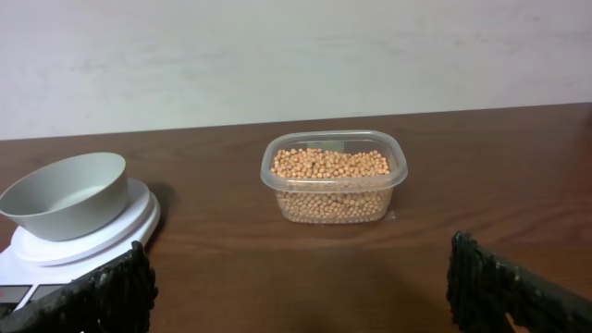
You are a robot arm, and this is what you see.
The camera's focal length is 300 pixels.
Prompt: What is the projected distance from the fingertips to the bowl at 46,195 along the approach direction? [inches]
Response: Approximately 9.0 inches.

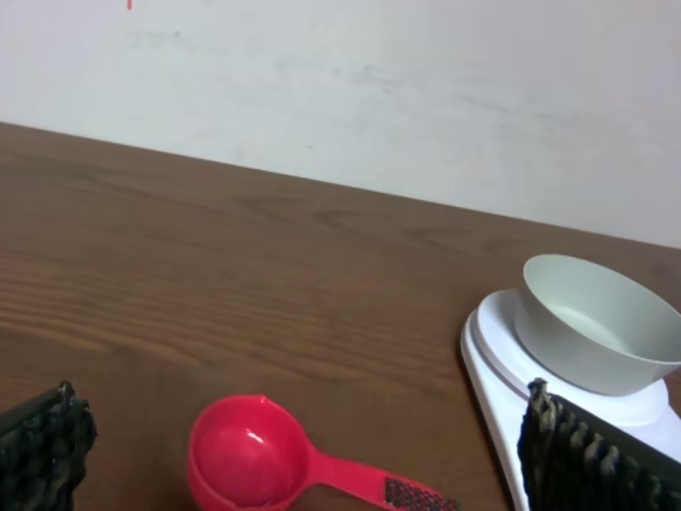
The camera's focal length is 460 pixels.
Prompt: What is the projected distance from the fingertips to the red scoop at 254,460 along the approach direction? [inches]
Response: Approximately 4.2 inches.

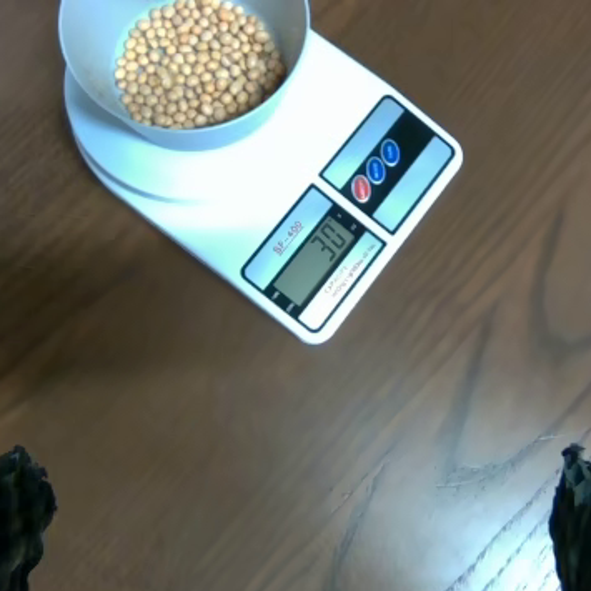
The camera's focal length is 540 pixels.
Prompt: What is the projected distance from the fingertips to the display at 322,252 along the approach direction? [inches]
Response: Approximately 8.6 inches.

